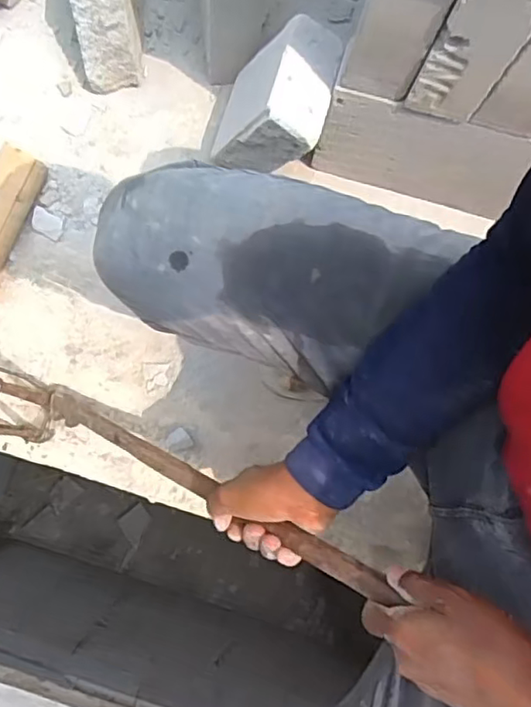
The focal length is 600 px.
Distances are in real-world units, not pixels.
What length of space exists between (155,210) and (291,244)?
10.3 cm

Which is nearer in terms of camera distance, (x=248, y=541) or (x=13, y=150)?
(x=248, y=541)

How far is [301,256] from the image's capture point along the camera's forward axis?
0.45 metres

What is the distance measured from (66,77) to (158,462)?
0.62 meters

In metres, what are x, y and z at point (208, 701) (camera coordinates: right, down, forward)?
(-0.202, 1.192, 2.109)

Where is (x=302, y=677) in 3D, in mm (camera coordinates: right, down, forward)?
(146, 1364, 2635)

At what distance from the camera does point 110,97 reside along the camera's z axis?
0.88 m

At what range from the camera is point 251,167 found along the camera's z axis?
798mm

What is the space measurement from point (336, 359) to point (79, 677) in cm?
197.1

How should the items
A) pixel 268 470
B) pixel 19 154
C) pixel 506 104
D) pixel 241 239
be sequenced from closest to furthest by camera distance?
pixel 241 239
pixel 268 470
pixel 506 104
pixel 19 154

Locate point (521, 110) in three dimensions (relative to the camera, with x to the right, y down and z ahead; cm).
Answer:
(27.0, -26.0, 65.9)

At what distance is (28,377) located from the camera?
0.80m

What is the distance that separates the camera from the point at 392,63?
25.12 inches

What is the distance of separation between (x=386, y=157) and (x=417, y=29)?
0.737 feet

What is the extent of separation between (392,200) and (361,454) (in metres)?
0.53

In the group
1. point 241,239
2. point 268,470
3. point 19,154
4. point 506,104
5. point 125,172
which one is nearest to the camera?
point 241,239

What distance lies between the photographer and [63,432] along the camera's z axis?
790 millimetres

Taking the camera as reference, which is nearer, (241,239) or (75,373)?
(241,239)

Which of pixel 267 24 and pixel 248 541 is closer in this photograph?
pixel 248 541

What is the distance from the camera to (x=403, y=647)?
456 mm

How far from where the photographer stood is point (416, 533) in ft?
2.70

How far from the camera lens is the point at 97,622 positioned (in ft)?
8.26

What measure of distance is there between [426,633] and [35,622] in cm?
224.7
